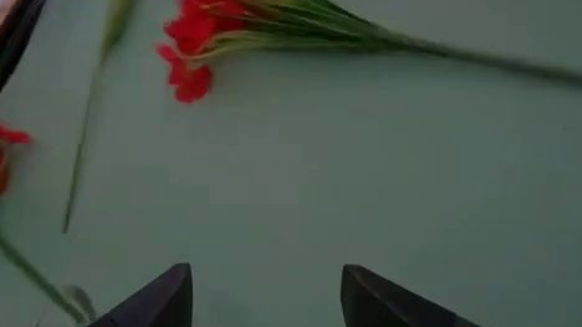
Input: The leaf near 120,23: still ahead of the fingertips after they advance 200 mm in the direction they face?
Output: Yes.
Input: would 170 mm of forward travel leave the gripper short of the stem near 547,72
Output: No.
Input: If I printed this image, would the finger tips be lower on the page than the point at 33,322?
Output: No.
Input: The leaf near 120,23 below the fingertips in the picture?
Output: No.
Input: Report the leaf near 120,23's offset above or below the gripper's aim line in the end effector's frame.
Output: 90 mm up.
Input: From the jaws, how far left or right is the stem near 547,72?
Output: 152 mm to the right.
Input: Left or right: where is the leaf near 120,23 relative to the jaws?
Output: Left.
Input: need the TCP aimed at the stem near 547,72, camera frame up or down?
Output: Up.
